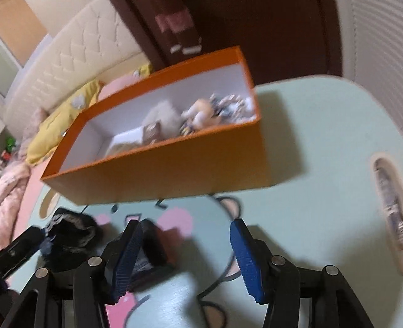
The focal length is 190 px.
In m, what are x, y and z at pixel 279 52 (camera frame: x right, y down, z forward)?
(0.315, -0.437, 0.618)

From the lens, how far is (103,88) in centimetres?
78.6

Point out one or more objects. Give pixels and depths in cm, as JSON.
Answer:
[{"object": "small brown box", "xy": [151, 132], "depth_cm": 17.8}]

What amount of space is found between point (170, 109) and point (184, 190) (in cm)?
11.0

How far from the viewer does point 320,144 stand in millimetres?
158

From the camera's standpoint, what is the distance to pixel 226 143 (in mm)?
118

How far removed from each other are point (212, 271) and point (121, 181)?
0.358 feet

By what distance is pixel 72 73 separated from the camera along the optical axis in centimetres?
78.2

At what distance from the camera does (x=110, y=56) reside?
0.714 m

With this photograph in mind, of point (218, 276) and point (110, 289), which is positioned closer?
point (110, 289)

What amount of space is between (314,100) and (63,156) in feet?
1.081

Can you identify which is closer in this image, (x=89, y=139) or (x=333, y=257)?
(x=333, y=257)

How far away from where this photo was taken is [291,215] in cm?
13.1

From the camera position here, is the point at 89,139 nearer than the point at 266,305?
No

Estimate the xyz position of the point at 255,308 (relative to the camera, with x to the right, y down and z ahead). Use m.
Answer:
(0.038, 0.095, 0.096)

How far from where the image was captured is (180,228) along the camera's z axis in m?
0.158

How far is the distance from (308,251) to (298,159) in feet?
0.271

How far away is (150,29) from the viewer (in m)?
0.614
